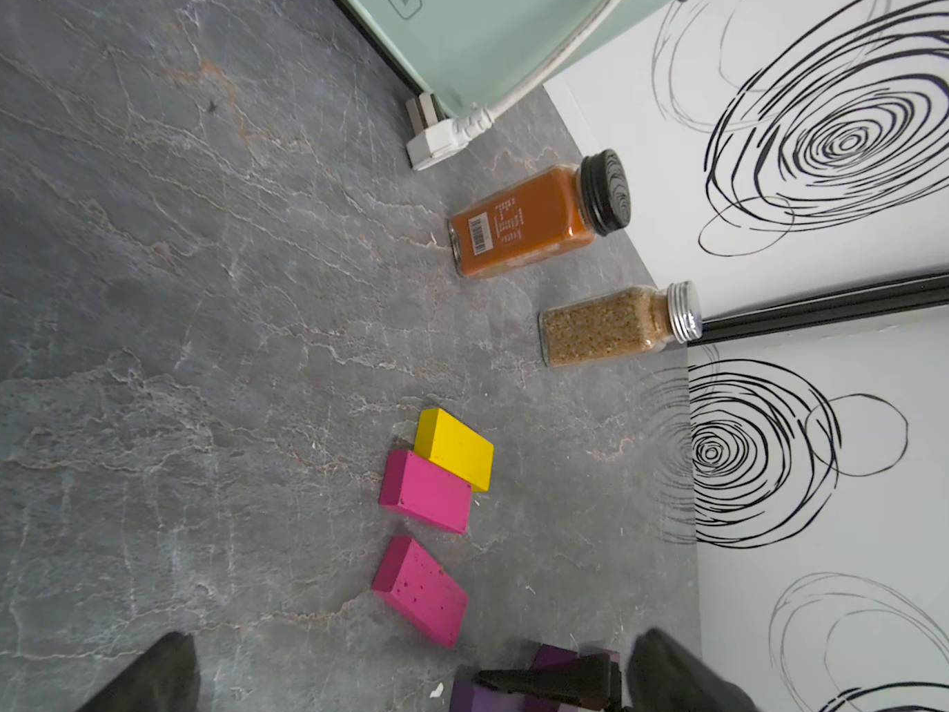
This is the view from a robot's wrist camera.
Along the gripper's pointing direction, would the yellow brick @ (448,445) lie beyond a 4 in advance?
yes
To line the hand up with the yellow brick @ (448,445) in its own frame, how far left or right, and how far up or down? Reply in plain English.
The in-plane displacement from the gripper axis to the yellow brick @ (448,445) amounts to 0.9 in right and 2.4 in down.
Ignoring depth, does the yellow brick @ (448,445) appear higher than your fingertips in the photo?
Yes.
